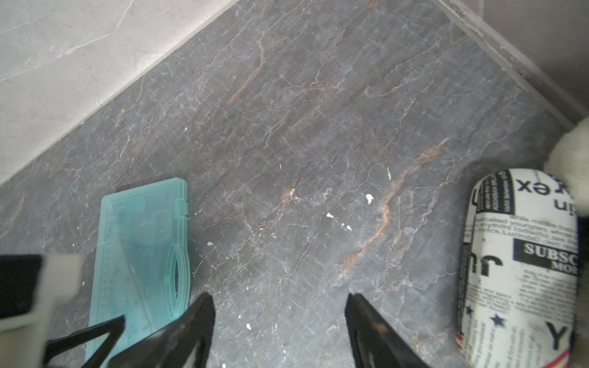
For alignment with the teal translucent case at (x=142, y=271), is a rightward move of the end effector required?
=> No.
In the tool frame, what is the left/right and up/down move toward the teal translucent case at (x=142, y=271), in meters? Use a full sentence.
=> Aligning the claw with the teal translucent case at (x=142, y=271) in the gripper's frame takes 0.20 m to the left and 0.15 m down.
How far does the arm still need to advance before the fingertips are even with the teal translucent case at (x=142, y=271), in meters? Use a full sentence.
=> The axial distance from the jaws to the teal translucent case at (x=142, y=271) is 0.15 m.
